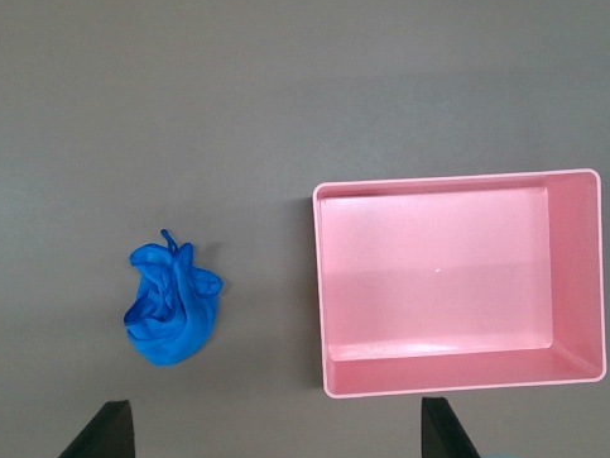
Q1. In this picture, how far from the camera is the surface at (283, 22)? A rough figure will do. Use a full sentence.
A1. The surface at (283, 22) lies at roughly 626 mm from the camera.

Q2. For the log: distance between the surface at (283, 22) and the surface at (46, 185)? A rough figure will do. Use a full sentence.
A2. The distance separating the surface at (283, 22) and the surface at (46, 185) is roughly 374 mm.

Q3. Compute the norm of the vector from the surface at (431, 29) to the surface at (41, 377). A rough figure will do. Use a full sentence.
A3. Between the surface at (431, 29) and the surface at (41, 377), the distance is 685 mm.

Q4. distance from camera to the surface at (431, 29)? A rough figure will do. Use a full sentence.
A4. The surface at (431, 29) lies at roughly 625 mm from the camera.

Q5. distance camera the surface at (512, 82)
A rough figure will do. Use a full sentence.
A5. In this image, the depth of the surface at (512, 82) is roughly 628 mm.

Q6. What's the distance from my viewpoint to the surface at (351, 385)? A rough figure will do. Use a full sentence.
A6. The scene depth at the surface at (351, 385) is 578 mm.

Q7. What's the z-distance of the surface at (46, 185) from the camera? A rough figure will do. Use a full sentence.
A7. The distance between the lens and the surface at (46, 185) is 637 mm.

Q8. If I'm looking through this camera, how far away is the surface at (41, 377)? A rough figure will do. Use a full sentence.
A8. The camera sees the surface at (41, 377) at a depth of 647 mm.

